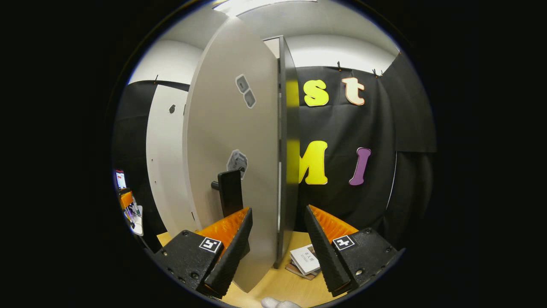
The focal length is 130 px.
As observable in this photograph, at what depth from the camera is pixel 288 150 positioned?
1.155 ft

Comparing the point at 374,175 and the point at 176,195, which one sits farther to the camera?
the point at 374,175

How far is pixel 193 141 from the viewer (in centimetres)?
11.1

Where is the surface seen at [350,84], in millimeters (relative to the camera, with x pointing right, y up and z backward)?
(614, 727, -662)

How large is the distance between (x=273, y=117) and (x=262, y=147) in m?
0.10

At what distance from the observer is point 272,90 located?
10.91 inches

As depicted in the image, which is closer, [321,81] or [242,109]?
[242,109]

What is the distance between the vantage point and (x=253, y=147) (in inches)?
8.95

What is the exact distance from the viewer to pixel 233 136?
0.571 feet

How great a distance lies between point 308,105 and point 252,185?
0.81m

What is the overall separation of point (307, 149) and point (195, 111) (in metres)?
0.81

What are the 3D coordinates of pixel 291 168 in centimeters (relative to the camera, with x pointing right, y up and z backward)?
(5.4, -1.4, -40.1)

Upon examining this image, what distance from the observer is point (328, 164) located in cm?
82.7

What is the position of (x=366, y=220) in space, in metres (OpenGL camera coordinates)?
(0.818, -0.565, -0.776)

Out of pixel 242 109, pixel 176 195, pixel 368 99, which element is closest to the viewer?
pixel 242 109

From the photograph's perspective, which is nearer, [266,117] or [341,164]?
[266,117]

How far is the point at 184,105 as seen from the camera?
0.45 m

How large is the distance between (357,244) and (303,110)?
36.15 inches

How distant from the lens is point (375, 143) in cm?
70.6

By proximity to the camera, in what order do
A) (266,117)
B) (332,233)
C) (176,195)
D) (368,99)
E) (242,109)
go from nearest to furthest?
1. (332,233)
2. (242,109)
3. (266,117)
4. (176,195)
5. (368,99)

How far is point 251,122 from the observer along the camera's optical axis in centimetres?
21.5

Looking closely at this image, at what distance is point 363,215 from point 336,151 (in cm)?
67.8

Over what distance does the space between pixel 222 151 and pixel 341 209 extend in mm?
1004
